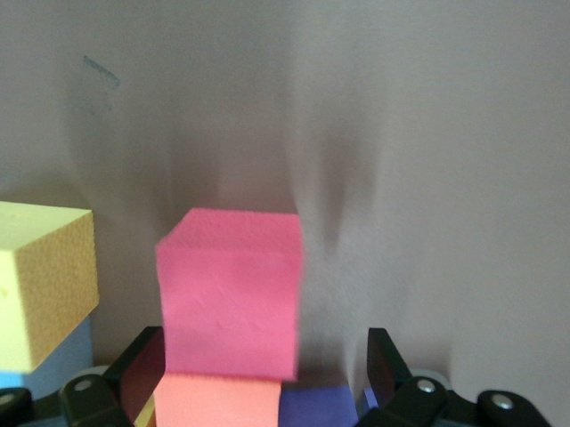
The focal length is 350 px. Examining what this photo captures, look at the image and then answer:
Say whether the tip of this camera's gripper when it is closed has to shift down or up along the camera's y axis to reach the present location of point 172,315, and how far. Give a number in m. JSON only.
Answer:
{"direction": "up", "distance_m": 0.021}

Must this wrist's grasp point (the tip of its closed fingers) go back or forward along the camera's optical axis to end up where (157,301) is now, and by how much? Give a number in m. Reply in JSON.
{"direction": "forward", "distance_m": 0.044}

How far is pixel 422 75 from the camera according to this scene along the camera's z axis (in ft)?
0.563

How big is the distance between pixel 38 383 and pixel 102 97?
0.147 m

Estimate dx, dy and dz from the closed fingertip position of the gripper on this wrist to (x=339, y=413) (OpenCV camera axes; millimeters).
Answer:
(42, 58, 46)

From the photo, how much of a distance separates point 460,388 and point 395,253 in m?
0.112

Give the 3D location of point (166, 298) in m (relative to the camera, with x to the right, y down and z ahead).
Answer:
(-0.050, 0.033, 0.141)

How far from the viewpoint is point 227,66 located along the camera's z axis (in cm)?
17.0

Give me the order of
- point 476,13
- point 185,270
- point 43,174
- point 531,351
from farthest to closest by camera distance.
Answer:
point 531,351, point 43,174, point 476,13, point 185,270

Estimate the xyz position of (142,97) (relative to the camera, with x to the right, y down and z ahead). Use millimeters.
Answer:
(-74, -61, 174)

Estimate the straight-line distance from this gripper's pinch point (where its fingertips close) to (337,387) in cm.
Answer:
9.3

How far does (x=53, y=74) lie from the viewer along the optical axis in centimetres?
17.0

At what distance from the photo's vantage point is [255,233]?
160 mm

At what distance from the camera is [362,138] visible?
181mm

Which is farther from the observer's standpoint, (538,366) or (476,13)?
(538,366)

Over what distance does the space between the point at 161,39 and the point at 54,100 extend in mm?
64

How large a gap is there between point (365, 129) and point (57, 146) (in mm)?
162

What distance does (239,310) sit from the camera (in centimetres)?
14.5

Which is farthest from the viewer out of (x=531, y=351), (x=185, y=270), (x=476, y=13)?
(x=531, y=351)

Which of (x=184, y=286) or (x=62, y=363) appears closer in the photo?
(x=184, y=286)

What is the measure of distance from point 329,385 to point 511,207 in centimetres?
15.7

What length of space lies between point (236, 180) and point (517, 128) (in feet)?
0.495

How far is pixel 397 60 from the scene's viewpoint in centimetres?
16.9

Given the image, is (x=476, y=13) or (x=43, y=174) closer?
(x=476, y=13)

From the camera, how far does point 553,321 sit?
21.4cm

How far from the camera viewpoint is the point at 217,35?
0.165 m

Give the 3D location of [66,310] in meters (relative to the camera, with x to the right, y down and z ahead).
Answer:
(-0.114, 0.048, 0.176)
